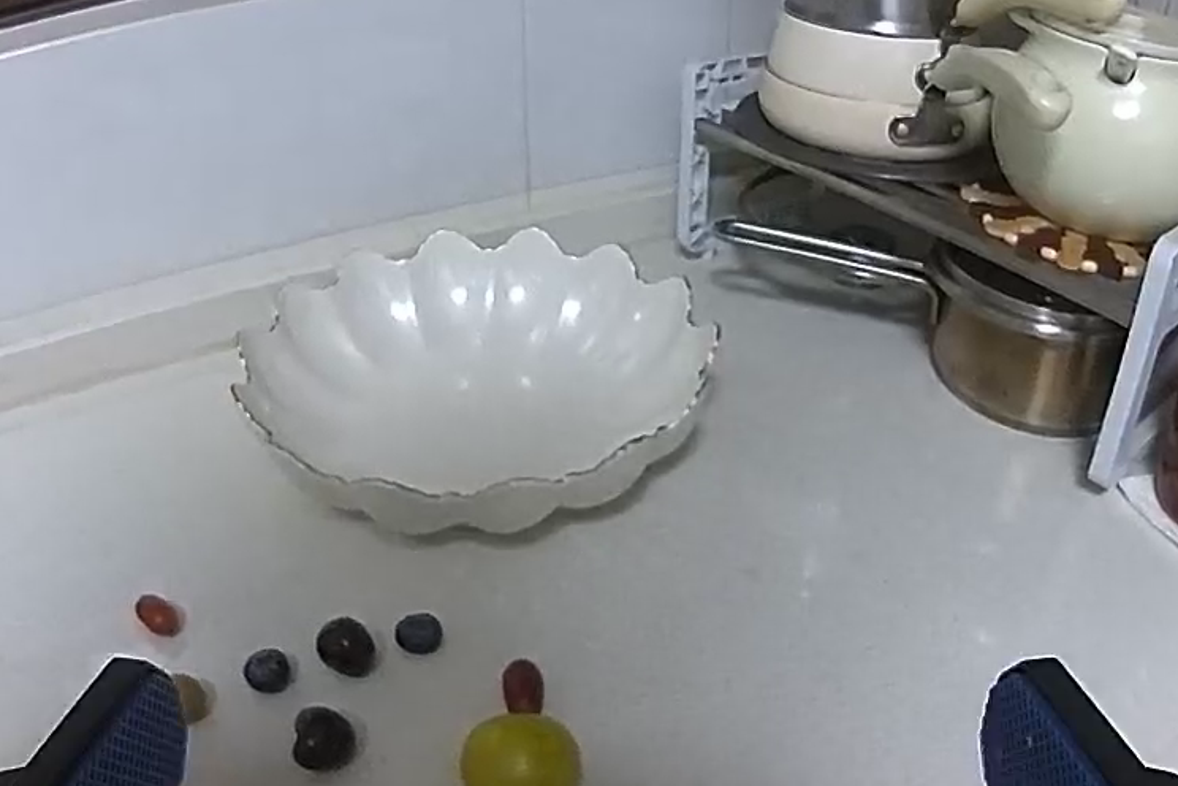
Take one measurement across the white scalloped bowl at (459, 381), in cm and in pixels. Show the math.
Actual size ≈ 27.5 cm
Edge pixels: (235, 385), (708, 377)
Apparent size = √((708 − 235)² + (385 − 377)²) = 473 px
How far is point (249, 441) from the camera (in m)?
0.589
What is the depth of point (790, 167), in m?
0.647
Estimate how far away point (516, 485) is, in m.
0.449
